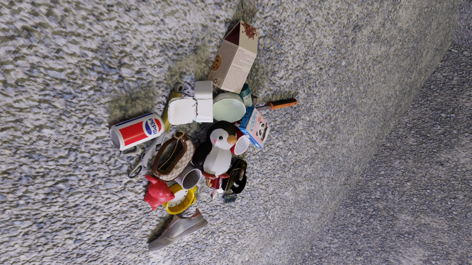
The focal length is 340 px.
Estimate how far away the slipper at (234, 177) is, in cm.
133.3
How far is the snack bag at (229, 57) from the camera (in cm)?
105.4
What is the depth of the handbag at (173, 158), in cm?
105.9
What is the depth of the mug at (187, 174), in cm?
116.7
